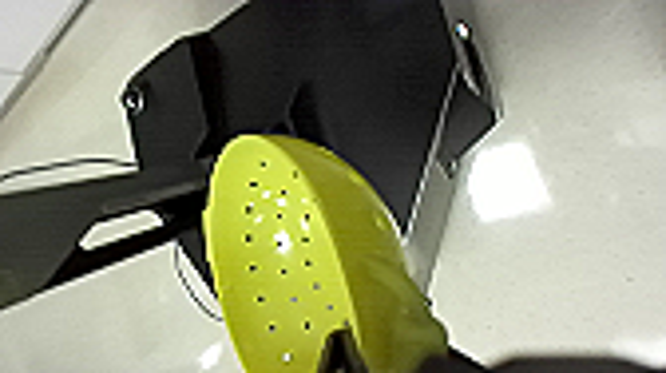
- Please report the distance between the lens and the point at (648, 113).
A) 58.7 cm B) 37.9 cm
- A) 58.7 cm
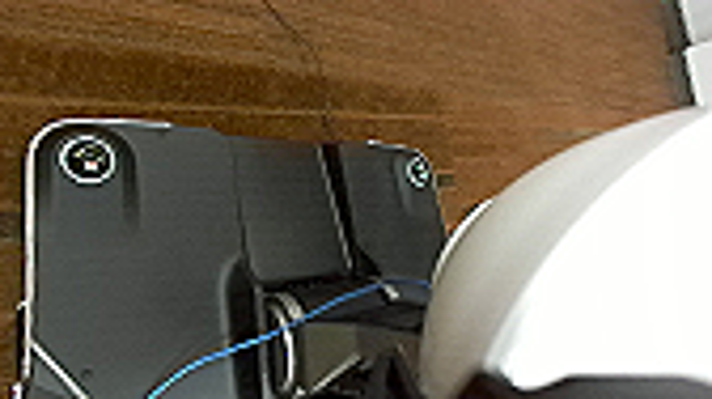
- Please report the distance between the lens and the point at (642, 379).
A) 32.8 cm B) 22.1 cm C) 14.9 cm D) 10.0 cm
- D) 10.0 cm
